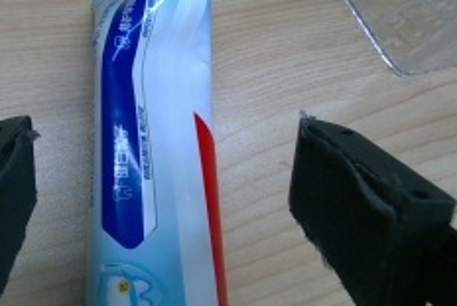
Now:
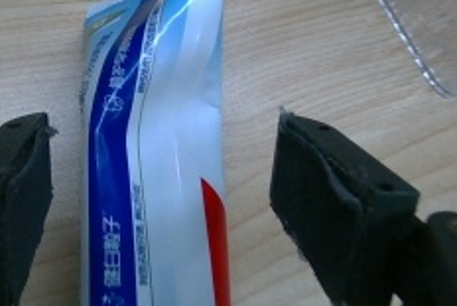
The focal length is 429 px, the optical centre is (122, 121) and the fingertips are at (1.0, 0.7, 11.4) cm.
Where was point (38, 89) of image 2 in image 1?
[51, 53]
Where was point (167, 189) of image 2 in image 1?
[167, 115]
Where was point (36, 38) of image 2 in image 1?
[50, 13]
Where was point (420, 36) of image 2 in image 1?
[379, 29]
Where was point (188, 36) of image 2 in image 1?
out of view
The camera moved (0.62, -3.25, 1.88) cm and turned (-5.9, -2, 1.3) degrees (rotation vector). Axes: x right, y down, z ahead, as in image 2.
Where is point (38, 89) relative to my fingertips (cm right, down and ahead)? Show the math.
Match in image 1: (51, 53)
Lens distortion: small
Corrected for the turn = (51, 53) rotated by (5.9, 2, -1.3) degrees = (63, 9)
Disparity in y = 9 - 89 = -80 px
Pixels from centre = 9 - 121 = -112 px
Depth = (focal length * move down - pixels from centre * move ahead) / disparity = (429 * (-3.25) - (-112) * 1.88) / (-80) = (-1394.25 - (-210.56)) / (-80) = -1183.69 / (-80) = 14.8 cm
Right of the camera = (x - centre x) * depth / focal length = (38 - 122) * 14.8 / 429 = -2.9 cm
Down from the camera = (y - centre y) * depth / focal length = (89 - 121) * 14.8 / 429 = -1.1 cm
From the fingertips = (right, down, depth) - fingertips = (-2.9, -1.1, 14.8) - (1.0, 0.7, 11.4) = (-3.9, -1.8, 3.4) cm
If I closed now, would that point be between the fingertips? no
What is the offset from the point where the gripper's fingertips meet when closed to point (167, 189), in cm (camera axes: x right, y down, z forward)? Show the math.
Match in image 1: (167, 115)
Lens distortion: small
Corrected for the turn = (167, 115) rotated by (5.9, 2, -1.3) degrees = (182, 69)
Disparity in y = 69 - 189 = -120 px
Pixels from centre = 69 - 121 = -52 px
Depth = (focal length * move down - pixels from centre * move ahead) / disparity = (429 * (-3.25) - (-52) * 1.88) / (-120) = (-1394.25 - (-97.76)) / (-120) = -1296.49 / (-120) = 10.8 cm
Right of the camera = (x - centre x) * depth / focal length = (167 - 122) * 10.8 / 429 = 1.1 cm
Down from the camera = (y - centre y) * depth / focal length = (189 - 121) * 10.8 / 429 = 1.7 cm
From the fingertips = (right, down, depth) - fingertips = (1.1, 1.7, 10.8) - (1.0, 0.7, 11.4) = (0.1, 1.0, -0.6) cm
If I closed now, would that point be between the fingertips? yes
